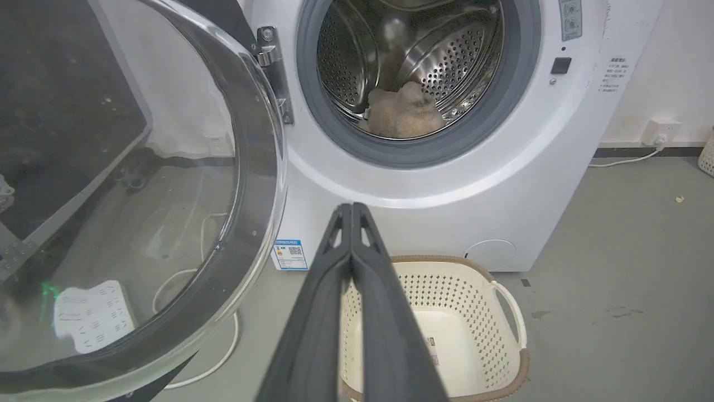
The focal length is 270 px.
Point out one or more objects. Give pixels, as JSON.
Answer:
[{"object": "door", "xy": [128, 184]}]

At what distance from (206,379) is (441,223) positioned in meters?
0.559

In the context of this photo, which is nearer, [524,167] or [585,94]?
[585,94]

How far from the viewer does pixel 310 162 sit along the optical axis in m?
0.495

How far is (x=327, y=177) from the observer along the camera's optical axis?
0.514 meters

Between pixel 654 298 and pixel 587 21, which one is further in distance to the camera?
pixel 654 298

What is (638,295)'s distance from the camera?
1.943ft

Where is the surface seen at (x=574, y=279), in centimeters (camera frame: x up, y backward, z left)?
(-20.4, -64.1, -53.0)

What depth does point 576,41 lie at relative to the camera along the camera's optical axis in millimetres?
351

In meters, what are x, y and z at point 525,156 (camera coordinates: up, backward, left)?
(0.066, -0.453, -0.286)

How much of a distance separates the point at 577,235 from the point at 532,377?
1.470 feet

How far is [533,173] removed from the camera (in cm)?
46.2

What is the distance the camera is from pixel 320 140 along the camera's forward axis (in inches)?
18.44

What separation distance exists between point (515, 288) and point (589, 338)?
16.1 centimetres

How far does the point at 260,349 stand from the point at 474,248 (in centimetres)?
50.1

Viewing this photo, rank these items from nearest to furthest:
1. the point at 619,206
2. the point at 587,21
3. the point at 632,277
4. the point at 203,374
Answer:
the point at 587,21, the point at 203,374, the point at 632,277, the point at 619,206

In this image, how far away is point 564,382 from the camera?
0.479 metres

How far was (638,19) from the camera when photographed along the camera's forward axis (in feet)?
1.028
